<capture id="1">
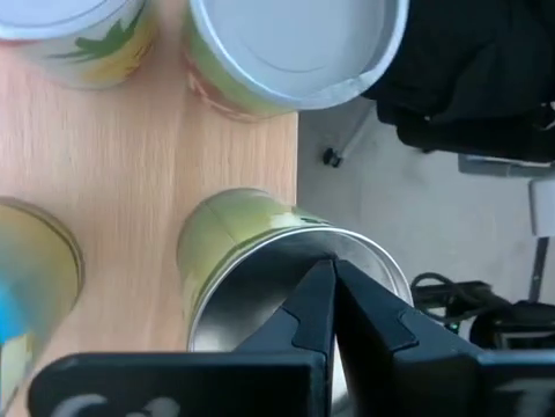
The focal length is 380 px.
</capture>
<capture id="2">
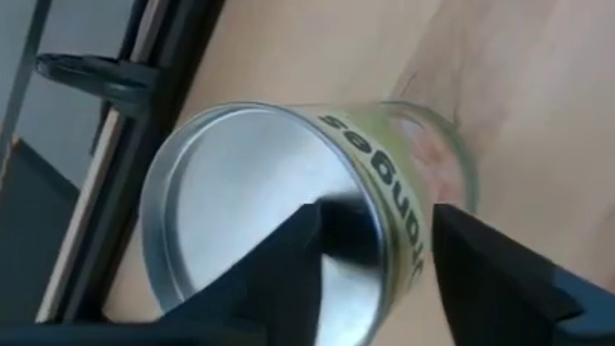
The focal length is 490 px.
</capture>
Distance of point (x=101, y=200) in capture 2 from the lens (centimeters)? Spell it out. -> twenty-seven centimetres
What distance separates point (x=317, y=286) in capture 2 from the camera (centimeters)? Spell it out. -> ten centimetres
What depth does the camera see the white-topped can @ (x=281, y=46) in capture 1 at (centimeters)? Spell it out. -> ten centimetres
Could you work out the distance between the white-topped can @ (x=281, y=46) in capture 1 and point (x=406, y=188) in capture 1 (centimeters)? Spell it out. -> one hundred twenty-one centimetres
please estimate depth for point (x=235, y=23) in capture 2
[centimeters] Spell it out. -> twenty-two centimetres
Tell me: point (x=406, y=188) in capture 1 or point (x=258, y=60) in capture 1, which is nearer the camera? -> point (x=258, y=60) in capture 1
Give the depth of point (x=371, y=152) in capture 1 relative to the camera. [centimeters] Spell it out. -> one hundred seventeen centimetres
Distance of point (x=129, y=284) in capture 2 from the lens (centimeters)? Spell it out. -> twenty-eight centimetres
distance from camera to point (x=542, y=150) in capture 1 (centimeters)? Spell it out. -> seventy-six centimetres
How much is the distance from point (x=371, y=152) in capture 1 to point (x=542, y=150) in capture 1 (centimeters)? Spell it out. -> forty-nine centimetres
